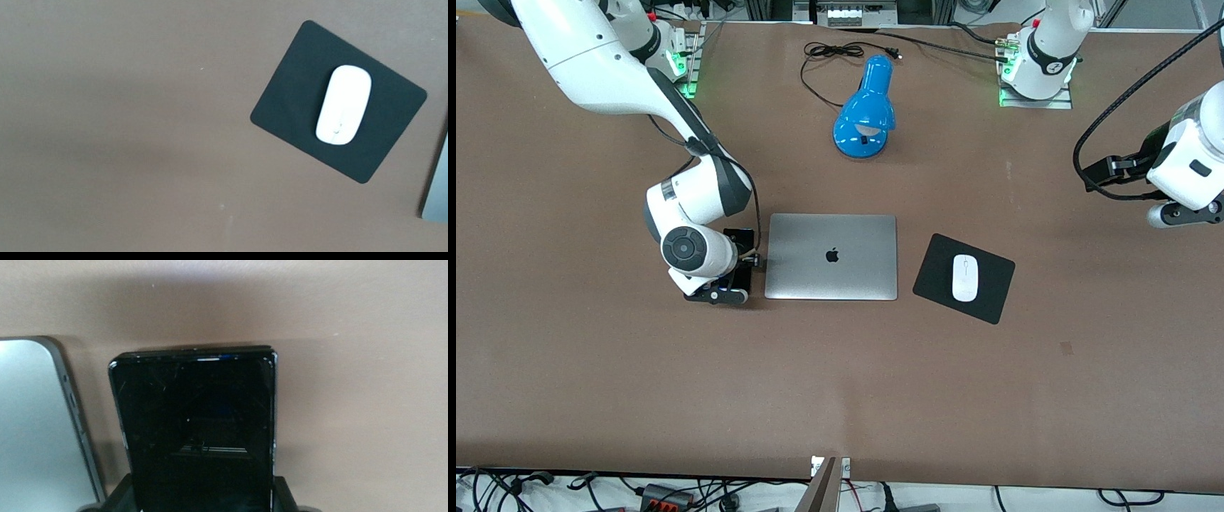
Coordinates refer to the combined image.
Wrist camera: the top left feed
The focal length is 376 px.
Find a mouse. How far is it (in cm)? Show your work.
Location: (342, 105)
Edge pixels: (333, 143), (356, 65)
Span in pixels = √((356 − 333)² + (143 − 65)²) = 81 px
Real span ≈ 11.4 cm
Depth = focal length × real span / span in pixels = 376 × 11.4 / 81 = 52.9 cm
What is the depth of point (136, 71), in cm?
54.2
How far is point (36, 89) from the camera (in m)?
0.555
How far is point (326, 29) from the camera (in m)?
0.517
